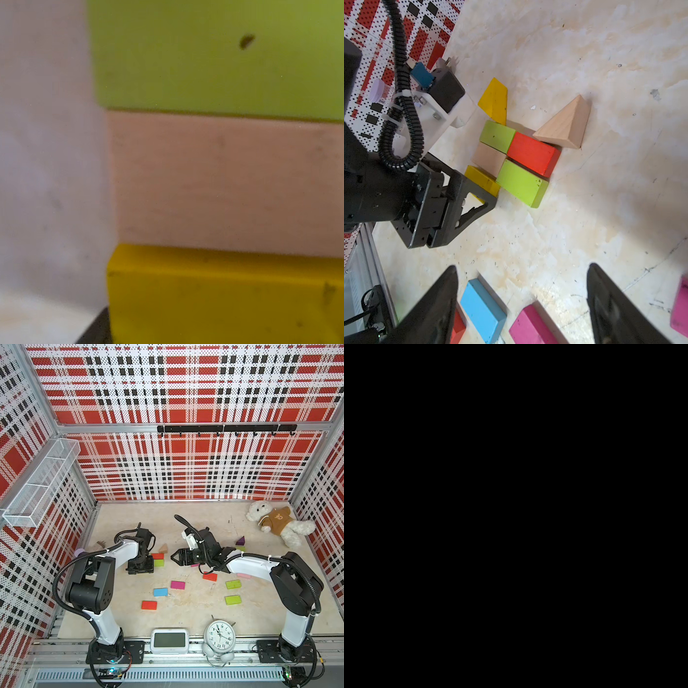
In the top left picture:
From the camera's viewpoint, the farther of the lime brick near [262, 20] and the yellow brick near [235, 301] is the yellow brick.
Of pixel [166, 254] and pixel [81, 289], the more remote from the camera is pixel [81, 289].
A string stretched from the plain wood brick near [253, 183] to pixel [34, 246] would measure 0.066 m.
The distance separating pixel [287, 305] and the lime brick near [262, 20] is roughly 0.057 m.
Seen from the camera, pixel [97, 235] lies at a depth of 0.095 m.
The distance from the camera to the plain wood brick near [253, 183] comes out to 0.064 m.
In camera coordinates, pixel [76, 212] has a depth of 0.093 m.
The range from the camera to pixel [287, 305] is 0.073 m.
